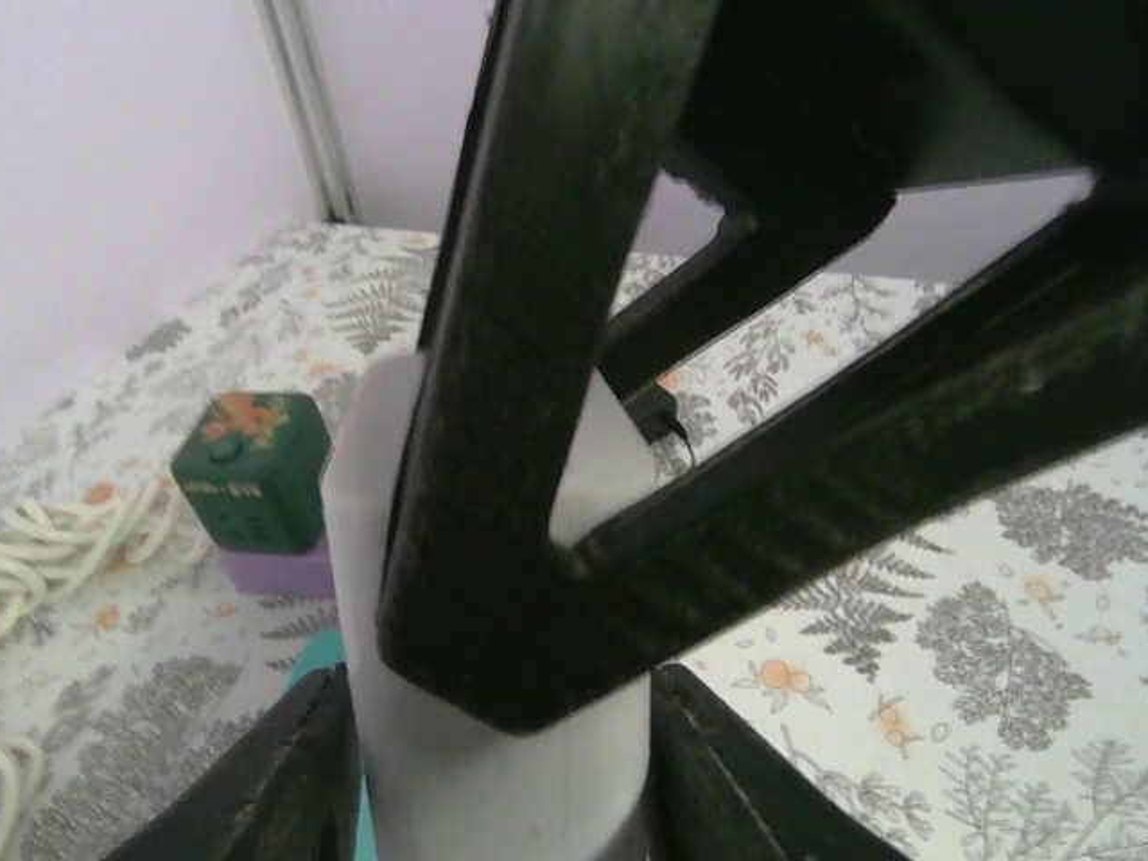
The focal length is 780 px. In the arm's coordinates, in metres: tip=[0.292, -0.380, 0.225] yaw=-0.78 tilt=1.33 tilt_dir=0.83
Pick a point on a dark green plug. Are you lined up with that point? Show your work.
Dark green plug: at (248, 461)
Spot straight below the gripper: (497, 709)
Offset right in the image ~ -0.128 m
Offset up in the image ~ 0.201 m
Image right, in the arm's axes = (cos(yaw), sin(yaw)) = (cos(-0.78), sin(-0.78)) = (0.711, -0.703)
Image up, in the arm's axes = (-sin(yaw), cos(yaw)) = (0.703, 0.711)
Move = offset right * image right + offset up * image up = -0.128 * (0.711, -0.703) + 0.201 * (0.703, 0.711) = (0.050, 0.233) m
Target = tip + move = (0.292, -0.380) + (0.050, 0.233) = (0.342, -0.147) m
Length of the move = sqrt(0.050**2 + 0.233**2) = 0.238 m
Lined up (within 0.02 m)? 0.238 >= 0.02, so no
